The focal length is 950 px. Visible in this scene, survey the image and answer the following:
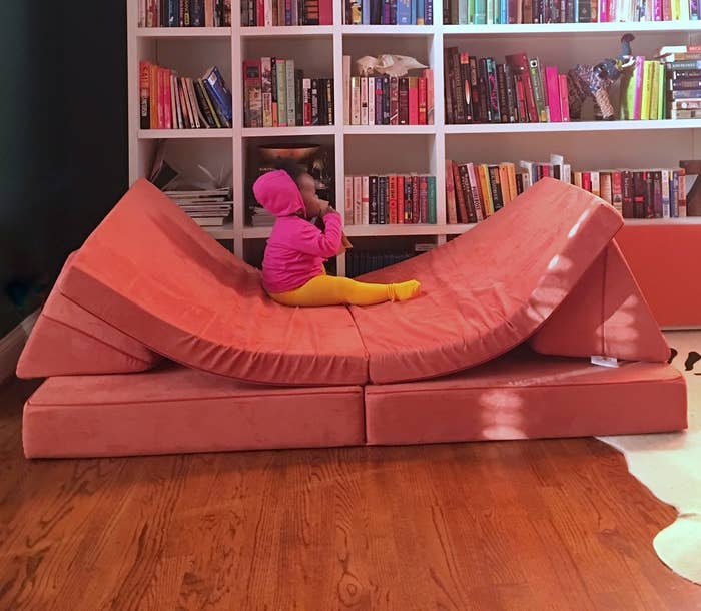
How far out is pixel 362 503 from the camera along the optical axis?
7.63ft

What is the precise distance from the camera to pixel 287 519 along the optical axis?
7.35 ft

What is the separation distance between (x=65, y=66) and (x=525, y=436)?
273 centimetres

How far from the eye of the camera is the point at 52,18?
160 inches

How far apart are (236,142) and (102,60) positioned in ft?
2.96

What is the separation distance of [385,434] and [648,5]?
243 centimetres

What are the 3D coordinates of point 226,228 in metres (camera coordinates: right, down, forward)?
(-0.52, -0.32, 4.04)

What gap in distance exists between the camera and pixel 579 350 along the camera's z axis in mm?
2820

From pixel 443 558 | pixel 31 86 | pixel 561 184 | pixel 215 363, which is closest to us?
pixel 443 558

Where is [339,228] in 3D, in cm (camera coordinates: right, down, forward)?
(-4, -28, 349)

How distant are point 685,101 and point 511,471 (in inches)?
89.8

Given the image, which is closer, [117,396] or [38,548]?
[38,548]

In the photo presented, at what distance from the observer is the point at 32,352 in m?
2.74

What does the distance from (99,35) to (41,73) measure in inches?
20.4

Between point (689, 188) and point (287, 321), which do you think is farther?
point (689, 188)

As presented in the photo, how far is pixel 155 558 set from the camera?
2.05 metres

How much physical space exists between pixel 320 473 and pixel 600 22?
2.50m

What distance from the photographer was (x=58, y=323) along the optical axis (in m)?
2.74

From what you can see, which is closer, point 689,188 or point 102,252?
point 102,252

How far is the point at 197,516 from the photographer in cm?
227

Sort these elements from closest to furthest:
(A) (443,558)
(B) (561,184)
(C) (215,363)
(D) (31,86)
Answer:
(A) (443,558) → (C) (215,363) → (B) (561,184) → (D) (31,86)

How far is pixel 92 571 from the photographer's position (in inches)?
78.5

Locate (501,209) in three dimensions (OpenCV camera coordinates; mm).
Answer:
(572, -363, 3617)
